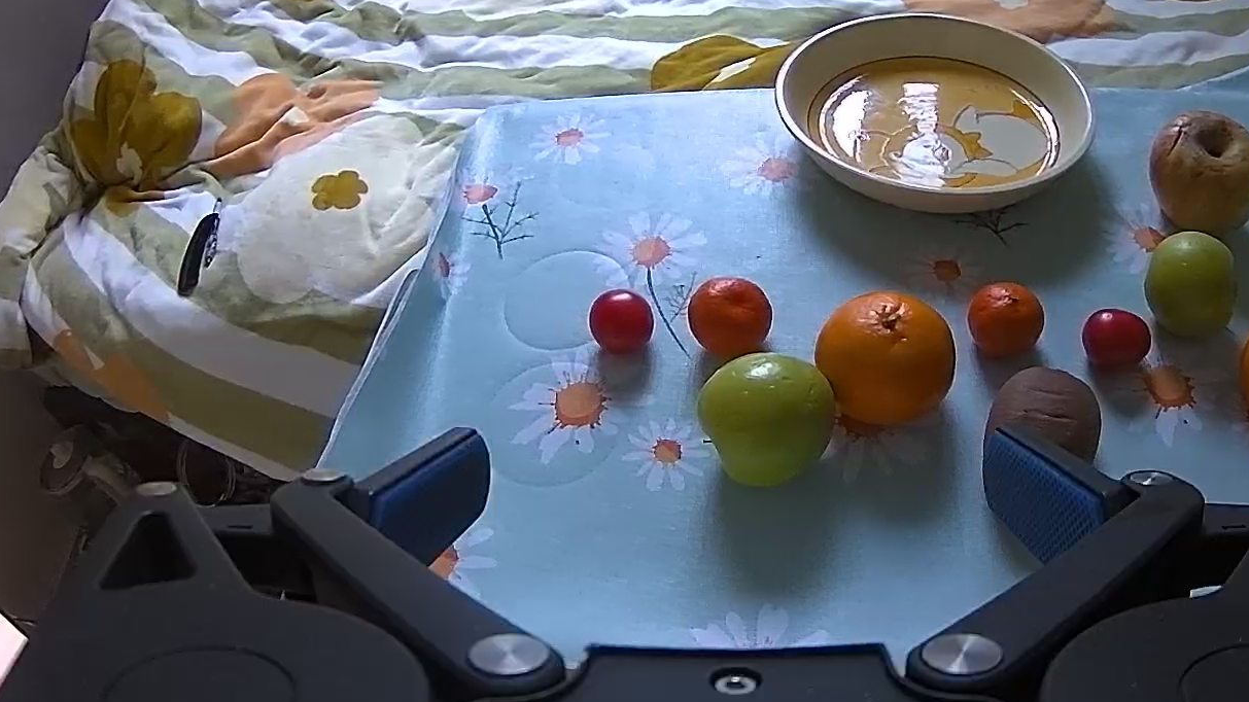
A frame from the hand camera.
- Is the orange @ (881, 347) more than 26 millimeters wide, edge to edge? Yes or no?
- Yes
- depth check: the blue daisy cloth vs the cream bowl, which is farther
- The cream bowl is farther.
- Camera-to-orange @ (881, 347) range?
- About 304 millimeters.
